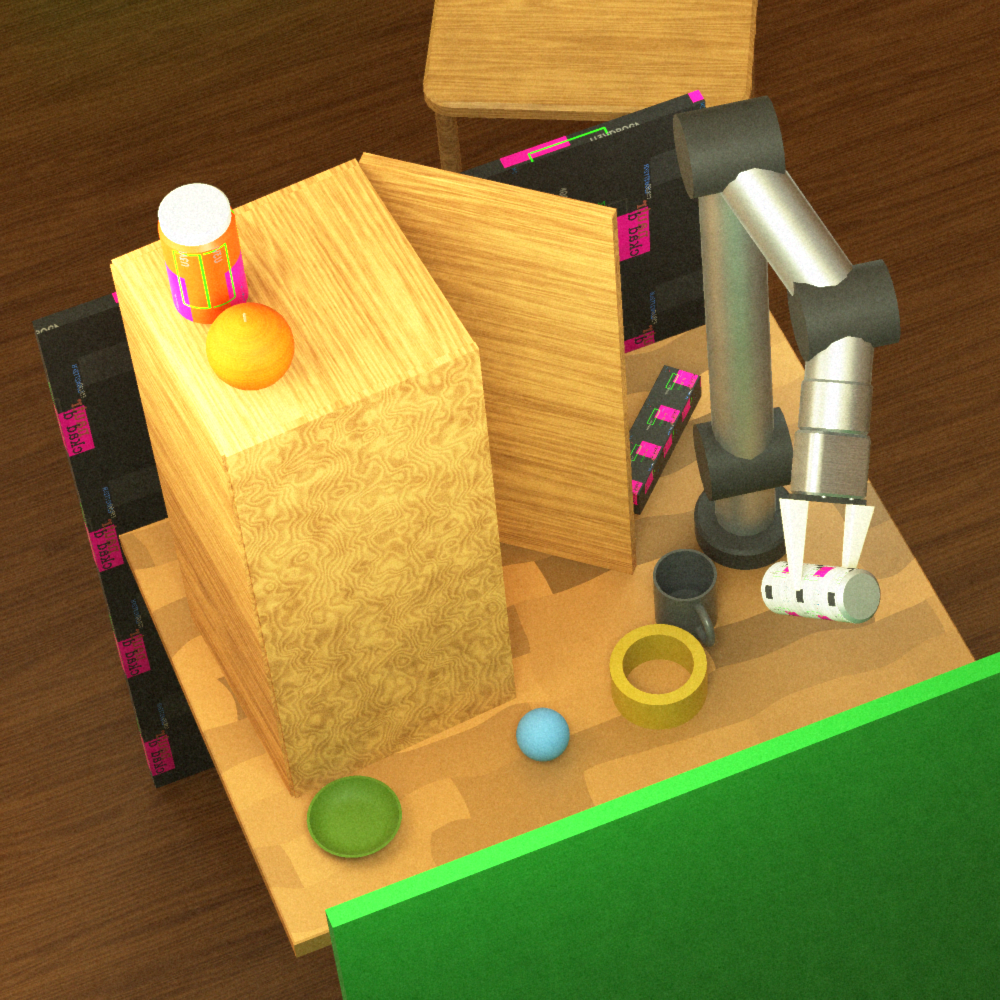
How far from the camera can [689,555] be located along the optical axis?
13.076ft

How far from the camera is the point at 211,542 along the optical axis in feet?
12.15

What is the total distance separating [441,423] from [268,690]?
385mm

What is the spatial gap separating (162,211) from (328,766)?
0.73 metres

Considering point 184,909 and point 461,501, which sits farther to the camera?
point 184,909

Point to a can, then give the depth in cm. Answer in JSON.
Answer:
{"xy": [822, 593], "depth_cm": 360.5}

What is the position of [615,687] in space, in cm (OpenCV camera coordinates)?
(12.2, 19.9, 392.5)

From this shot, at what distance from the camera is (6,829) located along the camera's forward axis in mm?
4870

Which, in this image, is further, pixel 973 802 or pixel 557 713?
pixel 557 713

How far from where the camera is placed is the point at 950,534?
16.579 ft

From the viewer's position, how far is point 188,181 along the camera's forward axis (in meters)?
5.52

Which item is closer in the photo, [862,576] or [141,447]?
[862,576]

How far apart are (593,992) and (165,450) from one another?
704 millimetres

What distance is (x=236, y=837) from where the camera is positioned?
4.84 meters

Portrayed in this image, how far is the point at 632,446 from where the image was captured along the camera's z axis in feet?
13.50

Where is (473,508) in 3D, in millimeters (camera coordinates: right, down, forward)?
(-26, 8, 3676)

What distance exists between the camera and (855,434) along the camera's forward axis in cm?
364.3

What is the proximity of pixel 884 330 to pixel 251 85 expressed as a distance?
7.173 feet
